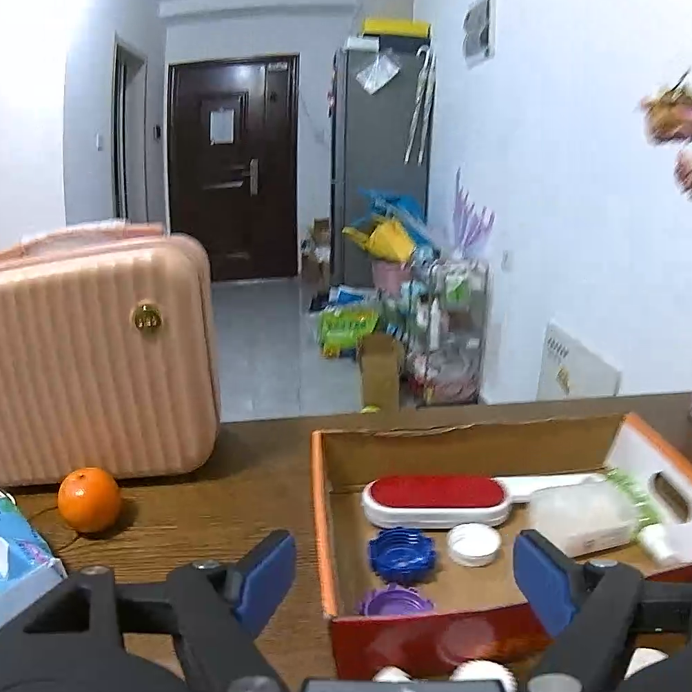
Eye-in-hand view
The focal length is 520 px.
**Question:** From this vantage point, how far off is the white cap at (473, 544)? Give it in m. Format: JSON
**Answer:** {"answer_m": 0.412}

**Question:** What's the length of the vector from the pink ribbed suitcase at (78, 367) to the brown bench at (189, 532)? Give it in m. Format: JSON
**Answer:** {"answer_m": 0.188}

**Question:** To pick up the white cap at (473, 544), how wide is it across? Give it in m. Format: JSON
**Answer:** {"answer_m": 0.045}

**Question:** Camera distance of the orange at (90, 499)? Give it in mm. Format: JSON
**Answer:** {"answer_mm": 396}

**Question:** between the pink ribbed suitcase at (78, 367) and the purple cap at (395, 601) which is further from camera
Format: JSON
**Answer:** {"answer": "pink ribbed suitcase"}

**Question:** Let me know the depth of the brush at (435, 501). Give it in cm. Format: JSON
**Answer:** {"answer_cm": 44.4}

